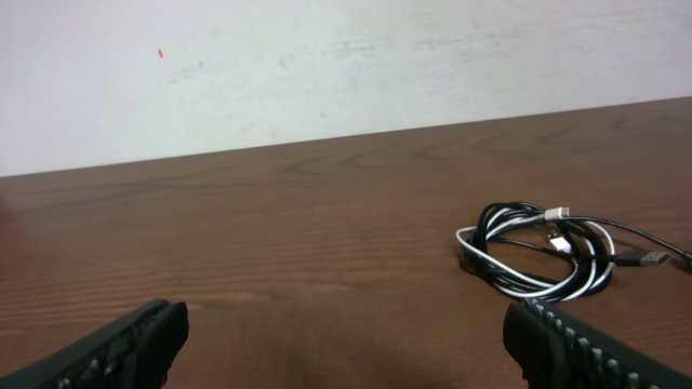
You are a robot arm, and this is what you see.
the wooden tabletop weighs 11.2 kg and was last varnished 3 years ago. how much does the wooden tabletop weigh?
the wooden tabletop weighs 11.2 kg.

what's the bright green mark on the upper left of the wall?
the small mark on the upper left of the wall is red-orange, not green.

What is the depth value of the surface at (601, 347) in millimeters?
about 67 millimetres

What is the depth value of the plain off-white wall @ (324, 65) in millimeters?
about 551 millimetres

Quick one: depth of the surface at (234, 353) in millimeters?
about 272 millimetres

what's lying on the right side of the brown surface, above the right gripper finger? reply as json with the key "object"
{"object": "coiled cables"}

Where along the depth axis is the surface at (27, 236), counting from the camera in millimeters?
about 435 millimetres

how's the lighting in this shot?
fairly dim and soft

